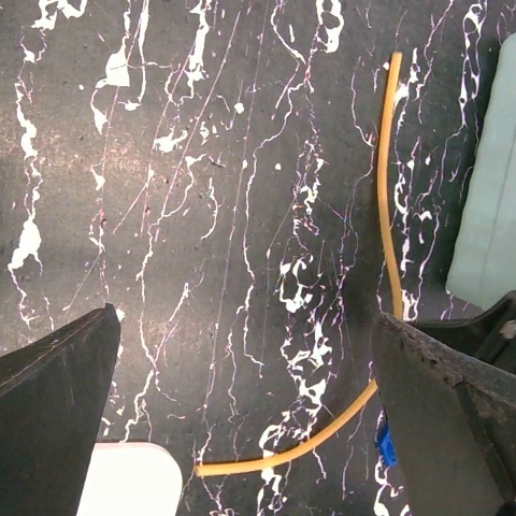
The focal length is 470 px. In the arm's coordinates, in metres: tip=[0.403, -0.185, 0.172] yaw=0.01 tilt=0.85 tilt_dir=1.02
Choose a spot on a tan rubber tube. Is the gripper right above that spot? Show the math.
Tan rubber tube: pixel (229, 468)
Spot straight below the gripper: (111, 251)
Offset right in the picture ≈ 0.080 m
Offset up in the picture ≈ -0.171 m
Picture right, in the arm's axes = (cos(yaw), sin(yaw)) = (cos(0.01), sin(0.01)) = (1.000, 0.010)
Picture up, in the arm's axes = (-sin(yaw), cos(yaw)) = (-0.010, 1.000)
Move = offset right · picture right + offset up · picture up = 0.080 · (1.000, 0.010) + (-0.171) · (-0.010, 1.000) = (0.082, -0.170) m
Goal = tip + move = (0.403, -0.185) + (0.082, -0.170) = (0.485, -0.355) m
Distance to move = √(0.082² + (-0.170)²) = 0.189 m
Lined up (within 0.02 m)? 0.189 ≥ 0.02, so no
